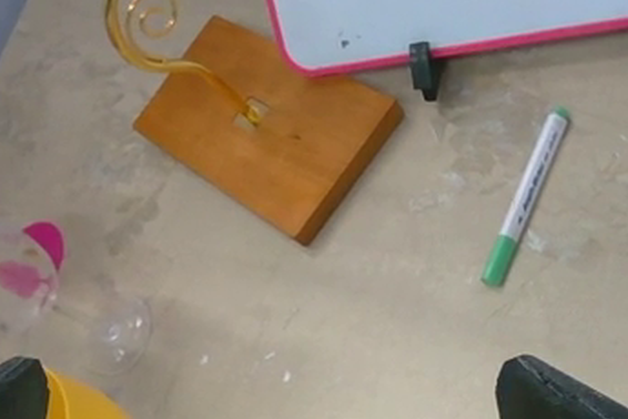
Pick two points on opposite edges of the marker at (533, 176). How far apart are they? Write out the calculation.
Real size ≈ 12.4 cm
Opposite edges: (490, 284), (562, 107)
Size in pixels = √((562 - 490)² + (284 - 107)²) = 191 px
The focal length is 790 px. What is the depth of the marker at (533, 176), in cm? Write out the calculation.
Depth = focal length × real size / size in pixels = 790 × 12.4 / 191 = 51.3 cm
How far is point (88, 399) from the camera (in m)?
0.423
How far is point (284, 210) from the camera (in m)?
0.565
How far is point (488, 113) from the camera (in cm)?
53.5
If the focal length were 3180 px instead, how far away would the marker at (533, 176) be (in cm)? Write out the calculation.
Depth = focal length × real size / size in pixels = 3180 × 12.4 / 191 = 206.5 cm
